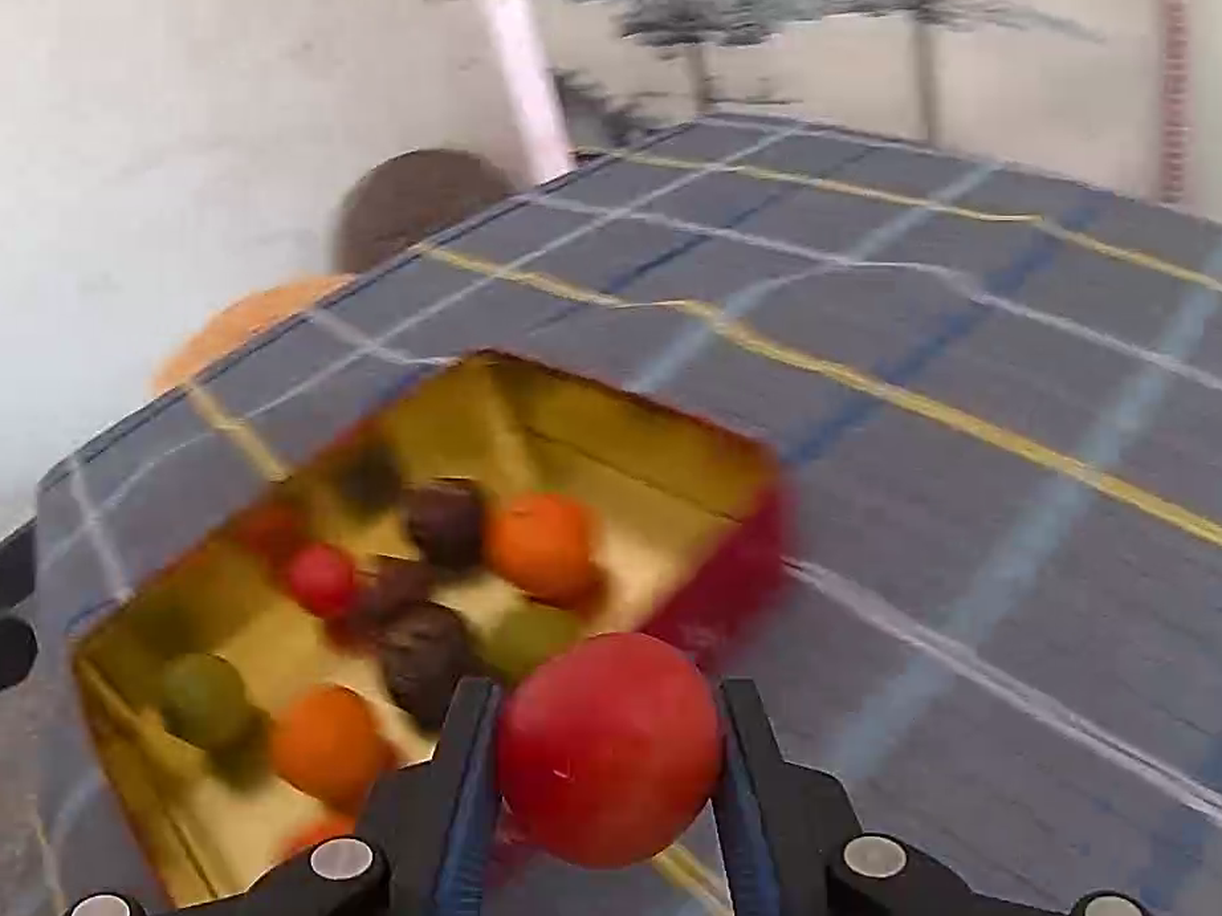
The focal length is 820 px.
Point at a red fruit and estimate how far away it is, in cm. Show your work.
Position in the image: (612, 732)
Edges: (509, 811), (711, 693)
Size in pixels = √((711 − 509)² + (811 − 693)²) = 234 px
True size ≈ 3.1 cm
Depth = focal length × true size / size in pixels = 820 × 3.1 / 234 = 10.9 cm
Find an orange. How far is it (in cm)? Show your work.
Position in the image: (540, 541)
Edges: (485, 549), (594, 549)
Size in pixels = 594 − 485 = 109 px
True size ≈ 4.1 cm
Depth = focal length × true size / size in pixels = 820 × 4.1 / 109 = 30.8 cm
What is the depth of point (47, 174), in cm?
128.4
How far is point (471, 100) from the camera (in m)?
1.770
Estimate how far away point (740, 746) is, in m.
0.101
